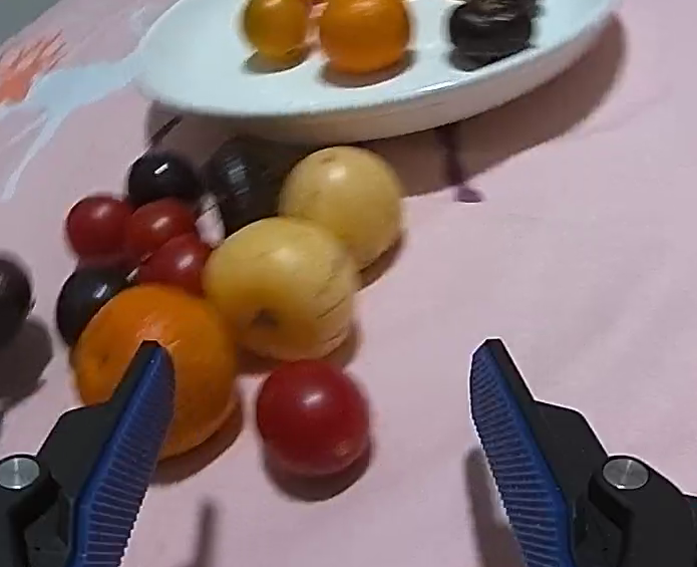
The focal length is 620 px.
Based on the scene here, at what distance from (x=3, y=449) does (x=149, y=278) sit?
7.9 centimetres

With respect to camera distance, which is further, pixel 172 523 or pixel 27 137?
pixel 27 137

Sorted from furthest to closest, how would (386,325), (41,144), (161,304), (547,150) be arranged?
1. (41,144)
2. (547,150)
3. (386,325)
4. (161,304)

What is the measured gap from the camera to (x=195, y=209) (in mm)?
240

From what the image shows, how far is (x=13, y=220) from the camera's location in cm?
27.6

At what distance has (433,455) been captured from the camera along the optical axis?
0.15 m

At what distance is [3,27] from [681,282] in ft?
5.09

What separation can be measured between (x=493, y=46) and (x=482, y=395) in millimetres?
180

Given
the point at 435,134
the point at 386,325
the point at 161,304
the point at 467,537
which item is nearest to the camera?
the point at 467,537

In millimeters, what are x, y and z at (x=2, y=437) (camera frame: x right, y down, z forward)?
(-116, 56, 183)

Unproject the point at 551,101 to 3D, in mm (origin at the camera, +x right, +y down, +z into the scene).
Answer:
(87, -75, 244)

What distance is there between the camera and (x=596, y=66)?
0.25 m

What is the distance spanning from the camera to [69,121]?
0.34 meters

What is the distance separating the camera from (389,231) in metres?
0.19

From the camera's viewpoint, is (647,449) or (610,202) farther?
(610,202)

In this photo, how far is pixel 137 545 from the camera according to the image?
0.15 metres

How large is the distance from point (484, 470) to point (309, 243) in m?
0.07

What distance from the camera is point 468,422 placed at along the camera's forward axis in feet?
0.51

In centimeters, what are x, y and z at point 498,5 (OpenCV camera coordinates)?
(6.9, -12.2, 25.0)

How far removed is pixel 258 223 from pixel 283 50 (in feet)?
0.50

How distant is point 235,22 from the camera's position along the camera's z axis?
35.1cm

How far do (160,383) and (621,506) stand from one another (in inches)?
3.18

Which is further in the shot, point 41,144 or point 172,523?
point 41,144
